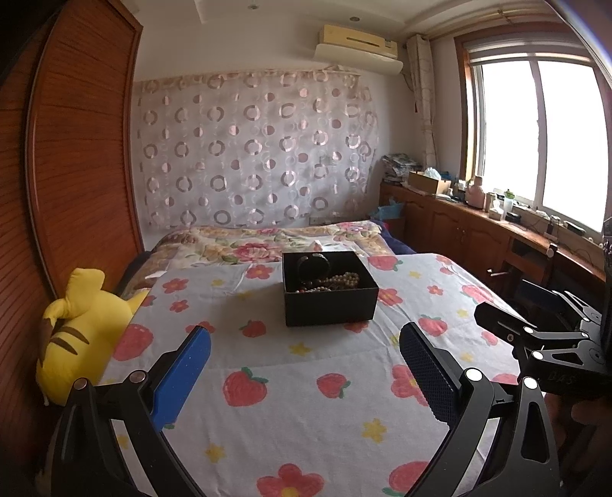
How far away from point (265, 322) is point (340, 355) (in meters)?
0.12

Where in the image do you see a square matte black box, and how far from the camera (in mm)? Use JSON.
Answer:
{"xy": [331, 302], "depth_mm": 304}

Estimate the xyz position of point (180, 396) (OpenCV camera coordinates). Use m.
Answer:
(-0.050, 0.054, 0.072)

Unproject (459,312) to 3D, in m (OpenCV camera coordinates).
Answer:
(0.263, 0.090, 0.334)

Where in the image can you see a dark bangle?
(312, 264)

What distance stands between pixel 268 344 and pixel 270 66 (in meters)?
2.26

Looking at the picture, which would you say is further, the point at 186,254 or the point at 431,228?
the point at 431,228

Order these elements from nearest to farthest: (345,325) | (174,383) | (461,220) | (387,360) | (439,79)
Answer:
(174,383), (387,360), (345,325), (461,220), (439,79)

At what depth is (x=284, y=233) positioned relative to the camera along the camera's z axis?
4.739 ft

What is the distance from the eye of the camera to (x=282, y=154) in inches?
76.87

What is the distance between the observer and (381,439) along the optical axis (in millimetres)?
166

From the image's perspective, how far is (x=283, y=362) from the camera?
10.24 inches

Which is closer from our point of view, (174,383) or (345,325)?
(174,383)

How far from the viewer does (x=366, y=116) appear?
6.355 feet

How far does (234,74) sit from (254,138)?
0.68 m

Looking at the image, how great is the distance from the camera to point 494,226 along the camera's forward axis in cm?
107.5

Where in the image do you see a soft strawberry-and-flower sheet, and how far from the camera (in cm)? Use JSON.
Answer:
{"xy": [306, 382], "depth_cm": 23.4}

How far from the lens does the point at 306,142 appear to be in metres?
1.94

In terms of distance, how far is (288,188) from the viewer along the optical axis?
209.9cm

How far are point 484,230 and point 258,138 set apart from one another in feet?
6.22
